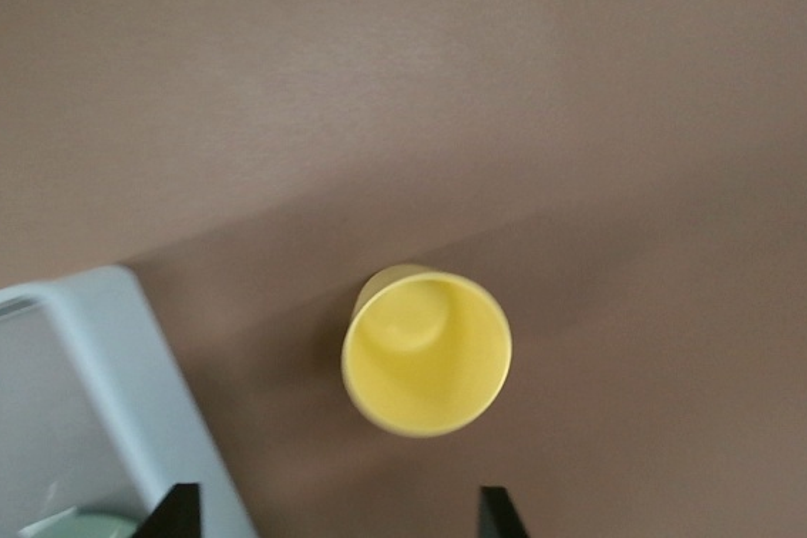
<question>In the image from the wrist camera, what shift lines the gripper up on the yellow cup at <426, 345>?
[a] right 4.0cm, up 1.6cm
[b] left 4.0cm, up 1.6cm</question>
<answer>[a]</answer>
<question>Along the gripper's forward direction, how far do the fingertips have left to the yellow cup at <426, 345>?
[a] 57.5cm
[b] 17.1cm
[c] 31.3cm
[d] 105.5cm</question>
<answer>[b]</answer>
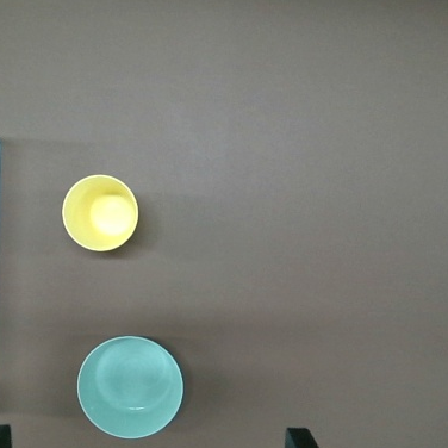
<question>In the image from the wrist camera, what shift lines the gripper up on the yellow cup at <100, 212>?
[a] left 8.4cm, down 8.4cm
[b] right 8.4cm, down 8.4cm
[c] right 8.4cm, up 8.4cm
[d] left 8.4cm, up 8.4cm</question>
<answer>[d]</answer>
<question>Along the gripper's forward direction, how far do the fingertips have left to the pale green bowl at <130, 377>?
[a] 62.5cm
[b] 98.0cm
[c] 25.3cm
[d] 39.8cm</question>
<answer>[d]</answer>
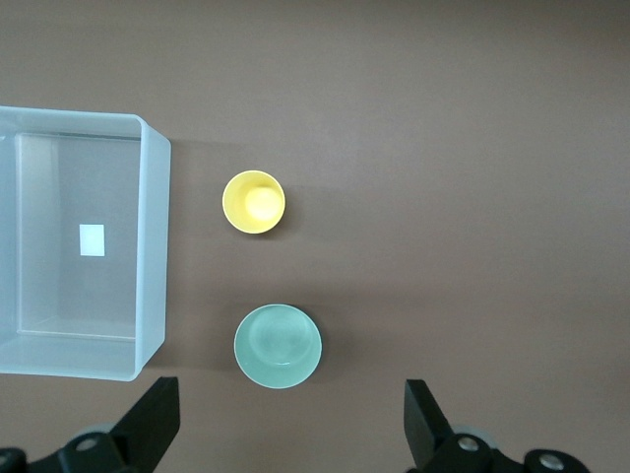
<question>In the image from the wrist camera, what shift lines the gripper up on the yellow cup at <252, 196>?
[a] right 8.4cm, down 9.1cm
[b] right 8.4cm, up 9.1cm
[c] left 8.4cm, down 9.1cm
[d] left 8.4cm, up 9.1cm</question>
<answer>[d]</answer>
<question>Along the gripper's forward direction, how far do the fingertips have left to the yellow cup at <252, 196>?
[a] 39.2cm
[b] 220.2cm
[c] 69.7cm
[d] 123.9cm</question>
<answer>[a]</answer>
